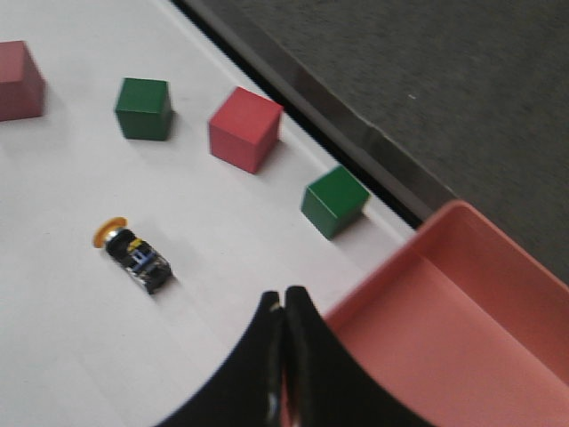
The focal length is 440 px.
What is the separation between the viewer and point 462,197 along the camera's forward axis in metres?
0.394

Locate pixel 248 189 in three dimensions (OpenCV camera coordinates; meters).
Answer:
(-0.037, -0.016, 0.490)

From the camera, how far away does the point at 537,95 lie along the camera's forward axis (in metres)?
0.466

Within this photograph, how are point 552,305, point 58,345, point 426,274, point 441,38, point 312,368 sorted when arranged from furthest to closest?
point 441,38 → point 426,274 → point 58,345 → point 552,305 → point 312,368

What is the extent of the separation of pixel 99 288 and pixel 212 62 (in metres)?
0.317

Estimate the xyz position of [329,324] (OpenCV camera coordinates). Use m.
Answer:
(0.037, 0.094, 0.343)

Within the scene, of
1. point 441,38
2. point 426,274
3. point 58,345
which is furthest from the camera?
point 441,38

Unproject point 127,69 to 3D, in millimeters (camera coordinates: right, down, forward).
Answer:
(-194, -168, 556)

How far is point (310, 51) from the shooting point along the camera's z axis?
46.5 centimetres

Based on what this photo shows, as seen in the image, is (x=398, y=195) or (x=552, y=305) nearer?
(x=552, y=305)

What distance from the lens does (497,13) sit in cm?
52.4

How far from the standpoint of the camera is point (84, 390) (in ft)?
1.241

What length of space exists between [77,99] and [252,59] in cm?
21.6

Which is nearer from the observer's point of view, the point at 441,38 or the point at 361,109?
the point at 361,109

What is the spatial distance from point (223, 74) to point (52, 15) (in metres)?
0.247

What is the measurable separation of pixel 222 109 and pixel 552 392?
16.51 inches

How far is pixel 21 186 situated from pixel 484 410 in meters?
0.506

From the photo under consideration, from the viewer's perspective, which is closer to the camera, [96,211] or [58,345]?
[58,345]

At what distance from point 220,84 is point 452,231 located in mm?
331

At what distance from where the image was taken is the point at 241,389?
0.070 meters

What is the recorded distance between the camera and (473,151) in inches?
16.59

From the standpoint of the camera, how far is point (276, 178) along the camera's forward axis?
499mm

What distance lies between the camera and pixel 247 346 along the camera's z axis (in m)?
0.084
